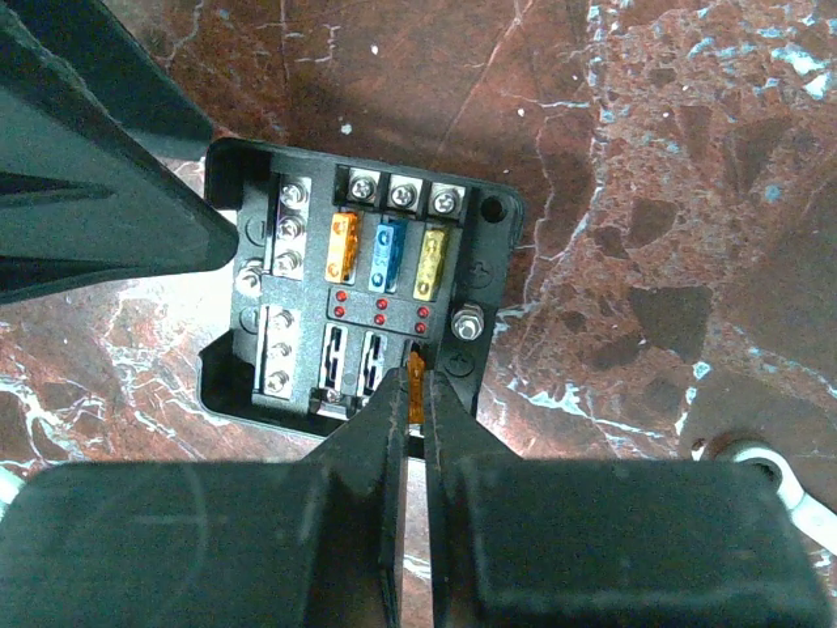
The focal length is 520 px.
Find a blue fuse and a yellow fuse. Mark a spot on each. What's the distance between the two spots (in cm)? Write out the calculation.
Blue fuse: at (387, 249), depth ~ 14.2 cm
Yellow fuse: at (432, 261), depth ~ 14.2 cm
Offset across the image ~ 1.3 cm
Depth offset = 14.2 - 14.2 = 0.0 cm
Straight-line distance = sqrt(offset across the image**2 + depth offset**2) = sqrt(1.3**2 + 0.0**2) = 1.3 cm
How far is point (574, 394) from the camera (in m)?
0.176
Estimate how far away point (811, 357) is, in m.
0.162
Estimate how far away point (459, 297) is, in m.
0.154
